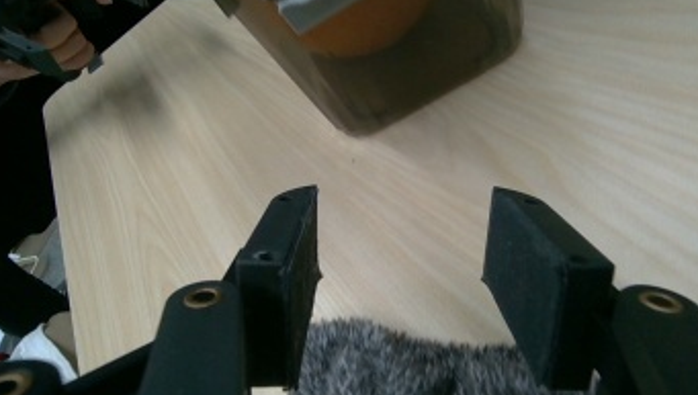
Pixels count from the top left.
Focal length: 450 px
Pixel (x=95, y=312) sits 29 cm from the camera.
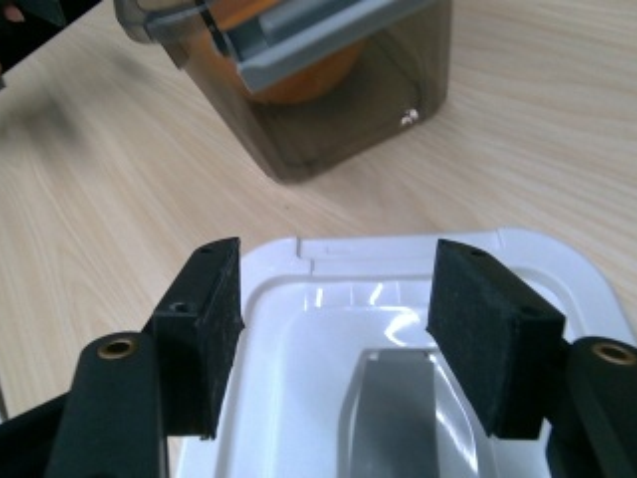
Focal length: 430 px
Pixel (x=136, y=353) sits 6 cm from the camera.
